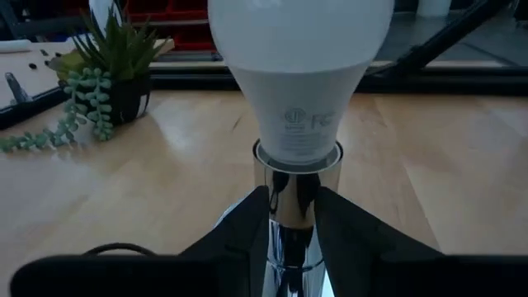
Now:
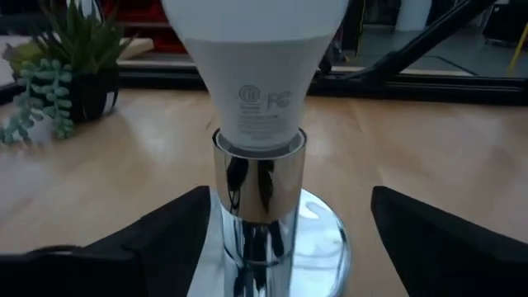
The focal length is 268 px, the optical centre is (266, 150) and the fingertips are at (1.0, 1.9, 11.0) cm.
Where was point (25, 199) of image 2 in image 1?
[78, 198]
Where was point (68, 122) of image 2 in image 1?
[109, 125]
